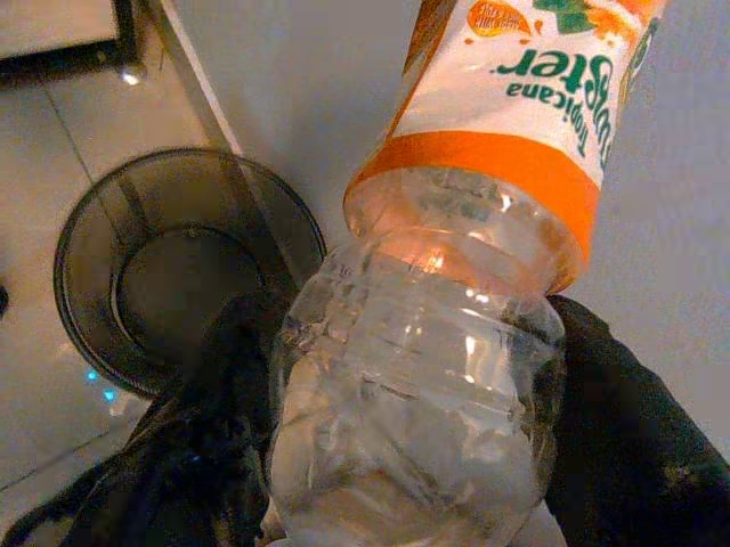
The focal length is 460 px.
**Question:** Say whether the spot at (446, 339) is located less than 100 millimetres from the camera that shot this.
**Answer:** Yes.

**Question:** How far off is the spot at (446, 339) from the spot at (676, 418)? In mm, please. No need to be exact.
**Answer:** ~32 millimetres.

**Question:** How far does the camera sit from the spot at (676, 418)? In mm, please. No need to be exact.
**Answer:** ~62 millimetres.

